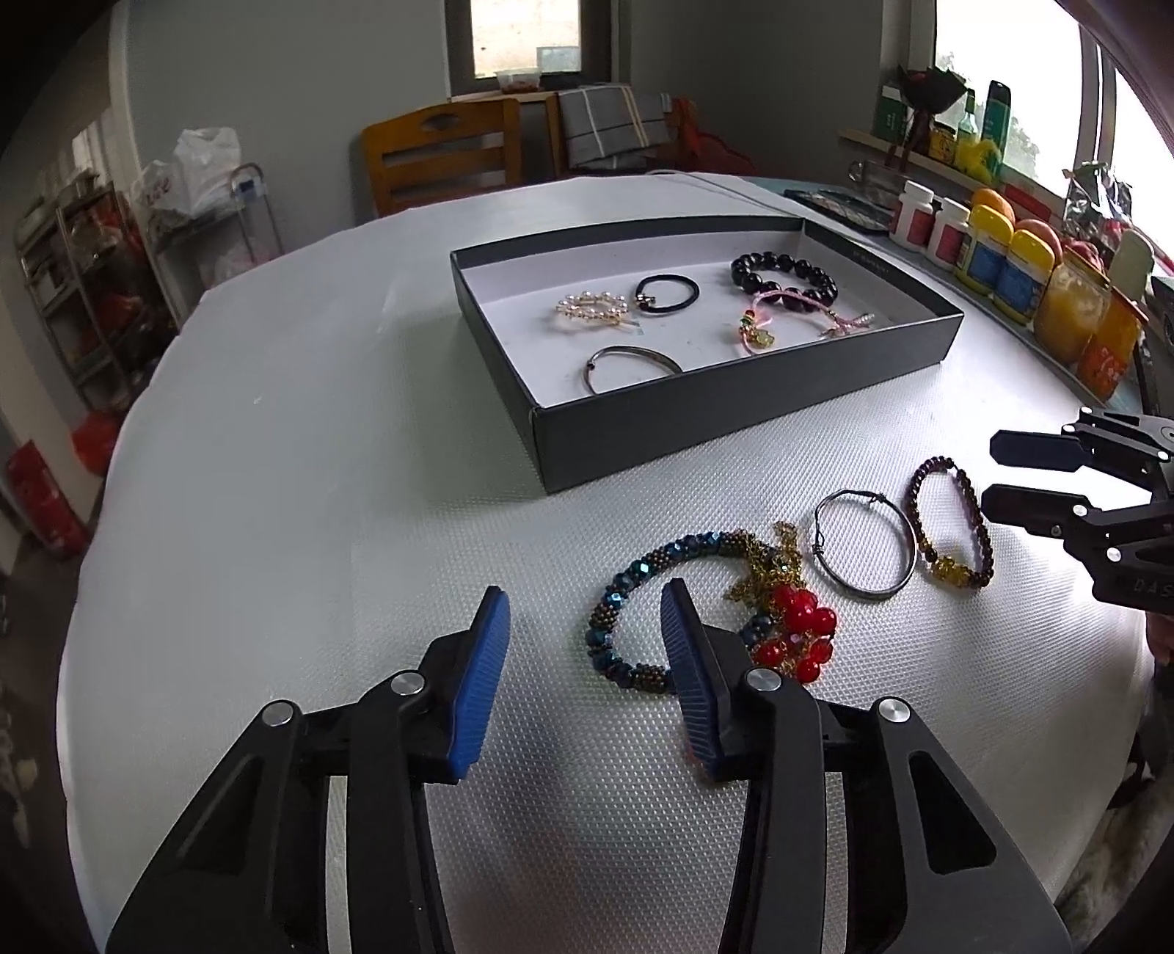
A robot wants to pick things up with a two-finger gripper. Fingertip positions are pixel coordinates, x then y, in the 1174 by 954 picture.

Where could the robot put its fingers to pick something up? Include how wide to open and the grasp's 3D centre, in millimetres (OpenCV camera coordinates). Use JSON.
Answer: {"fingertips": [[523, 308], [659, 328]], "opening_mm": 83, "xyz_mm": [1, -98, 250]}

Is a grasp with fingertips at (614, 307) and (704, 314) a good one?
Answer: No

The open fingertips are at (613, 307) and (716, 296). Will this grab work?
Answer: No

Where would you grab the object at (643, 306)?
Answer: [[621, 290], [715, 305]]

